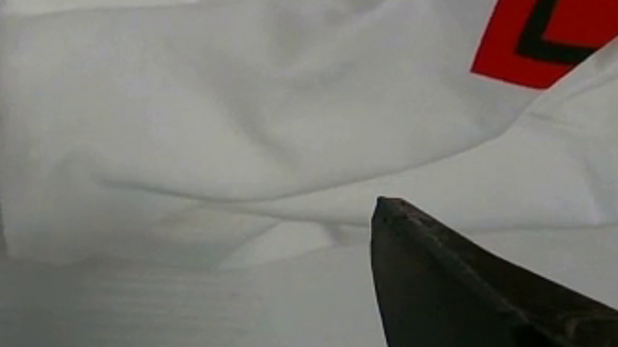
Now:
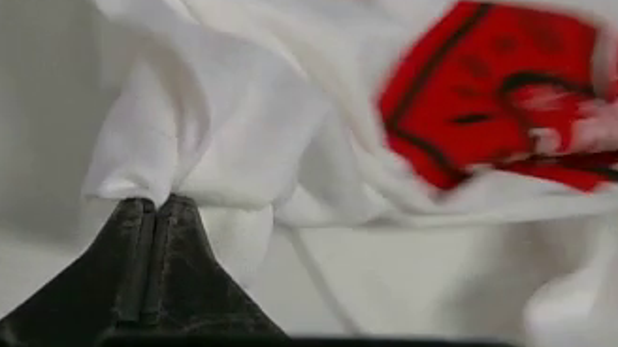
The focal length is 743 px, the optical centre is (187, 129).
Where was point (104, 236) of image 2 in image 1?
on the gripper
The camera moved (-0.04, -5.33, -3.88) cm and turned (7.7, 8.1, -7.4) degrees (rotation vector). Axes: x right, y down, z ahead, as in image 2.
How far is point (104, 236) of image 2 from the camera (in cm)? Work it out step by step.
Match in image 1: it moves with the camera, so can't triangulate
Depth ~ 11.7 cm
